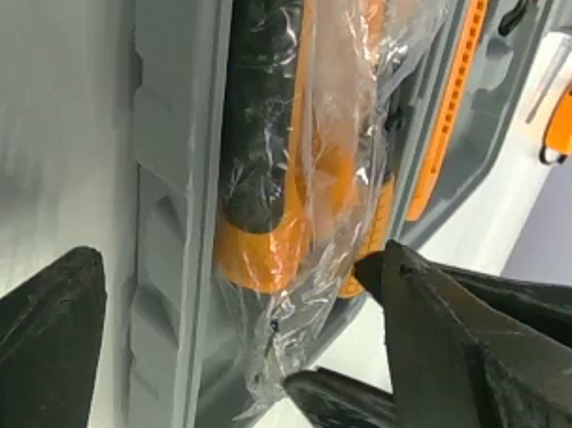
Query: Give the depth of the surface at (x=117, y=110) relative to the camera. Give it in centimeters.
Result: 15cm.
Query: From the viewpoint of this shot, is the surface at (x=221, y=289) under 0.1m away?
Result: No.
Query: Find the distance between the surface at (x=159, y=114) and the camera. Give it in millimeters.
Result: 144mm.
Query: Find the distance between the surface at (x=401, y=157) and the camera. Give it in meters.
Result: 0.25m.
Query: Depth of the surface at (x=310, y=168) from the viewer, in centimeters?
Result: 17cm.
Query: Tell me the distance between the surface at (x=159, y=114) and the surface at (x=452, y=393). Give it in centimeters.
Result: 8cm.
